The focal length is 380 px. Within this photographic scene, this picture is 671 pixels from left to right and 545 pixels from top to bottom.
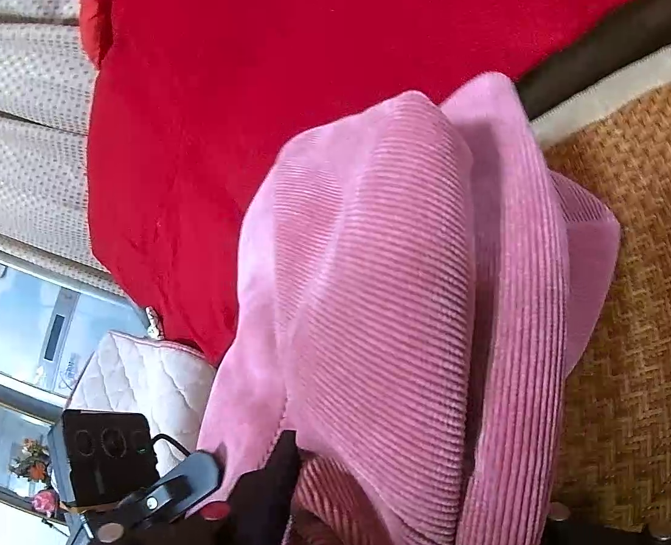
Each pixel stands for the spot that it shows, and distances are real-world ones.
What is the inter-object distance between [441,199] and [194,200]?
51.5cm

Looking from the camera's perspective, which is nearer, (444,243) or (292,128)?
(444,243)

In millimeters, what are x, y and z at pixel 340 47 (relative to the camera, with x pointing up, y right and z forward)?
(207, -1, 296)

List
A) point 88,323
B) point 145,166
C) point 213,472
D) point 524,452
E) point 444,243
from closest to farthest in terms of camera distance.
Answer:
point 524,452, point 444,243, point 213,472, point 145,166, point 88,323

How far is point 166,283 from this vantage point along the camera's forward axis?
724 mm

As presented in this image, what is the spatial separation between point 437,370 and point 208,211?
510mm

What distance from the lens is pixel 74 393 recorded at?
881 millimetres

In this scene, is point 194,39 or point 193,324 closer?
point 194,39

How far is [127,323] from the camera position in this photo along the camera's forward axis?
1287mm

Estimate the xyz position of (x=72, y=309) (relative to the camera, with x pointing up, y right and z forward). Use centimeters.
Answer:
(-9.2, -103.6, 119.7)

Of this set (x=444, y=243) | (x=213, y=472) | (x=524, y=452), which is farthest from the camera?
(x=213, y=472)

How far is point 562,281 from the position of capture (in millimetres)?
73

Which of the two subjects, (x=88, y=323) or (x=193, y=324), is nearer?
(x=193, y=324)

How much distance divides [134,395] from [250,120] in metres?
0.740

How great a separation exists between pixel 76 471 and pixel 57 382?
1.270m

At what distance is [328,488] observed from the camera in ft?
0.262

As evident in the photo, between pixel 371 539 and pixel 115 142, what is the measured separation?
2.362ft

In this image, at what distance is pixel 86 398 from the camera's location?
85.3 centimetres

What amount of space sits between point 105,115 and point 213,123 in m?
0.305

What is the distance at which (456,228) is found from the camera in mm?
84

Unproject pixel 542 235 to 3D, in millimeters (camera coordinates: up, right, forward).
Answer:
(10, 48, 78)

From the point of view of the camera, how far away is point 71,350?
1.154 m

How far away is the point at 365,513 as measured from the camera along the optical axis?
0.245 ft
